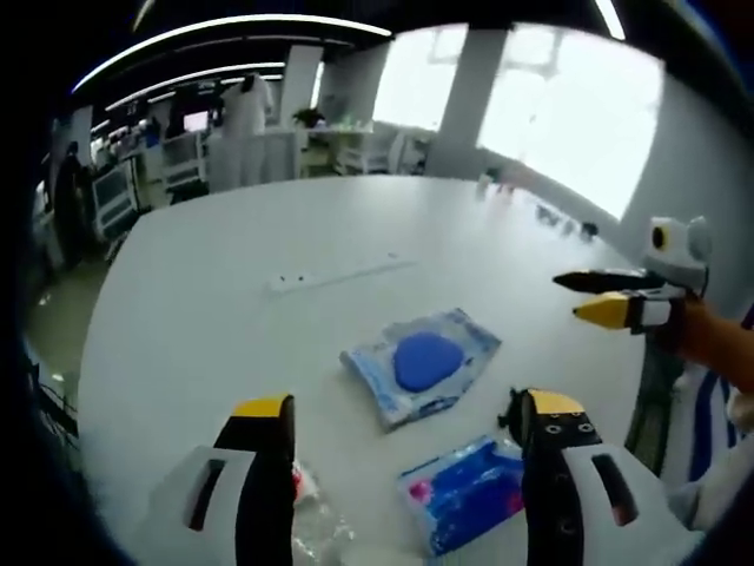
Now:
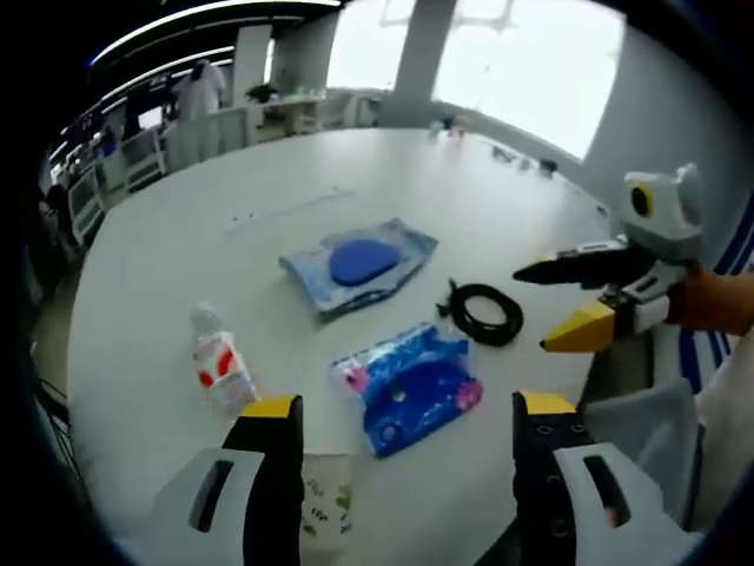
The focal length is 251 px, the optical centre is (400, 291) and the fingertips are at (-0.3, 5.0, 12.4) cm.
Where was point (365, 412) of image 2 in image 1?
[432, 530]
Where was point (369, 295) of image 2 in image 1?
[434, 404]
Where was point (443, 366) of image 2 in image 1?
[501, 482]
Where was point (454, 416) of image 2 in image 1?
[504, 518]
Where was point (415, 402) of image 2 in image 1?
[473, 513]
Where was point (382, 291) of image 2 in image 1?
[447, 400]
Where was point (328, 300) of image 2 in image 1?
[394, 409]
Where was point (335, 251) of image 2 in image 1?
[399, 347]
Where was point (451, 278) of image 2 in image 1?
[512, 386]
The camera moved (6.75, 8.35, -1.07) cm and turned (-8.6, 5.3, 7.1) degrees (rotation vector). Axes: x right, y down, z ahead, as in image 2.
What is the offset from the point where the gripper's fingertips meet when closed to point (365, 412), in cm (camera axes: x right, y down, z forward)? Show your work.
In image 1: (432, 530)
Lens distortion: too large to triangulate
Estimated depth ~ 18.9 cm
Right of the camera ~ -2.9 cm
Down from the camera ~ 10.0 cm
Offset = (right, down, depth) - fingertips = (-2.9, 10.0, 18.9) - (-0.3, 5.0, 12.4) = (-2.6, 5.0, 6.5) cm
Would closing now pinch that exact spot? no
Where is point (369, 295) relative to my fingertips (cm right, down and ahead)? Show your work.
In image 1: (434, 404)
Lens distortion: too large to triangulate
Estimated depth ~ 30.9 cm
Right of the camera = (x - centre x) * depth / focal length = (369 - 400) * 30.9 / 251 = -3.8 cm
Down from the camera = (y - centre y) * depth / focal length = (295 - 291) * 30.9 / 251 = 0.5 cm
Offset = (right, down, depth) - fingertips = (-3.8, 0.5, 30.9) - (-0.3, 5.0, 12.4) = (-3.5, -4.5, 18.5) cm
Would closing now pinch that exact spot? no
